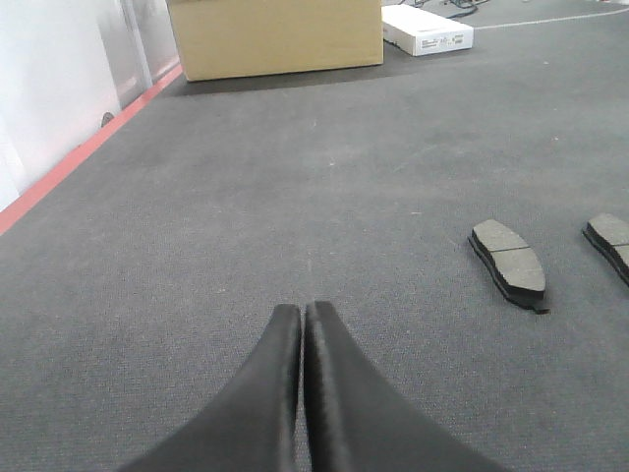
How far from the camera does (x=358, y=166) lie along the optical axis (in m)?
0.60

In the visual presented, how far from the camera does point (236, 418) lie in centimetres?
7.5

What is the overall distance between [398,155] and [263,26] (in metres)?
0.59

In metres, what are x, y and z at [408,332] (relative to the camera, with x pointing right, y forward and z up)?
(0.074, 0.340, -0.082)

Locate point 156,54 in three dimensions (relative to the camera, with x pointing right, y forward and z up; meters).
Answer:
(-0.371, 1.236, 0.409)

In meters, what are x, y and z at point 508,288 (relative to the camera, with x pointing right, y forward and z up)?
(0.150, 0.355, -0.053)

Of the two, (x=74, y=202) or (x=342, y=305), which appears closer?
(x=342, y=305)

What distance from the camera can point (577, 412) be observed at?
27.3cm

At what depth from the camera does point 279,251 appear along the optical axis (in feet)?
1.47

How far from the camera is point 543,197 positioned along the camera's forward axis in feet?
1.57

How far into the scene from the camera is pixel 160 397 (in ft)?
1.03

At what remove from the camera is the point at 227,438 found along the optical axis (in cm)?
6.9

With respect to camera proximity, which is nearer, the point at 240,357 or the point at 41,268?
the point at 240,357

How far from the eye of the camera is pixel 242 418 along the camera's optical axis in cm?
7.5

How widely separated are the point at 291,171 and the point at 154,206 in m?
0.17

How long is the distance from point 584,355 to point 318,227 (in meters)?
0.25

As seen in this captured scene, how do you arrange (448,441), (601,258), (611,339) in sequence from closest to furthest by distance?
1. (448,441)
2. (611,339)
3. (601,258)

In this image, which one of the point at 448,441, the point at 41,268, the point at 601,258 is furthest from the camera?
the point at 41,268

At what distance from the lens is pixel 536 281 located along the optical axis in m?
0.35

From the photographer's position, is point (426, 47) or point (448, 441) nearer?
point (448, 441)

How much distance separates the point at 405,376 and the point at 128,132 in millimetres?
688

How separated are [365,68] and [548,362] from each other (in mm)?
860

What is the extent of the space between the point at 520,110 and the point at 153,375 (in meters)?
0.62
